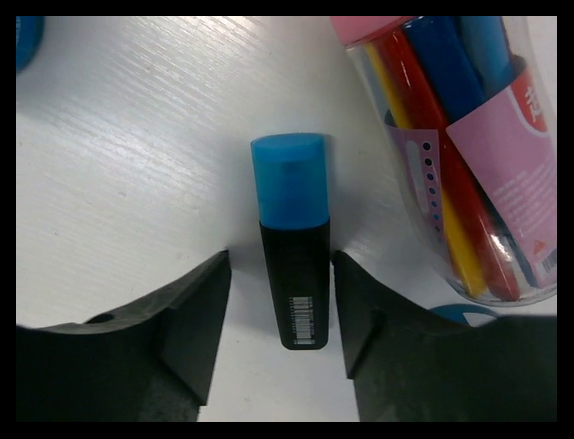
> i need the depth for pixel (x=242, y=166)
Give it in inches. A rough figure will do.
It's 5 inches away.
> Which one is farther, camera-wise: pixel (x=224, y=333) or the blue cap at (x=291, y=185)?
I'd go with pixel (x=224, y=333).
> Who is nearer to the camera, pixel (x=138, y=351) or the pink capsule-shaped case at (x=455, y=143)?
It's pixel (x=138, y=351).
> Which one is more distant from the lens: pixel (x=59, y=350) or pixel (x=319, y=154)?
Pixel (x=319, y=154) sits farther back.
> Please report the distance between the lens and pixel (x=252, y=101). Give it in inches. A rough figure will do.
I'd estimate 5 inches.
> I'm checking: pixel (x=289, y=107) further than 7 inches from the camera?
no
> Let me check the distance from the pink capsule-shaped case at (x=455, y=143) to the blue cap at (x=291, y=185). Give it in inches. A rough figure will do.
Roughly 2 inches in a straight line.
